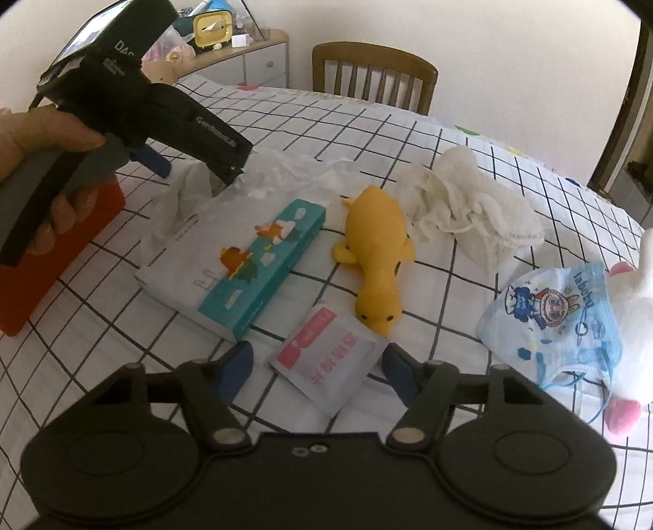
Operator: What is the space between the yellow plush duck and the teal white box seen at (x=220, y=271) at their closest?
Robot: 13mm.
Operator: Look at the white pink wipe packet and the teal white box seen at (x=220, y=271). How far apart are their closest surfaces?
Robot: 18mm.
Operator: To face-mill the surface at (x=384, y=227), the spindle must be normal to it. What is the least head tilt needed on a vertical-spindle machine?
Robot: 19 degrees.
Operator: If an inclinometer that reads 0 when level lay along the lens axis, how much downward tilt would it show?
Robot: 49 degrees.
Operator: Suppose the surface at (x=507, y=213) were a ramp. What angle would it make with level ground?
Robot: 39 degrees.
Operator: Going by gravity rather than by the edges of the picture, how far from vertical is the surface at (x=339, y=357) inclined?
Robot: 73 degrees.
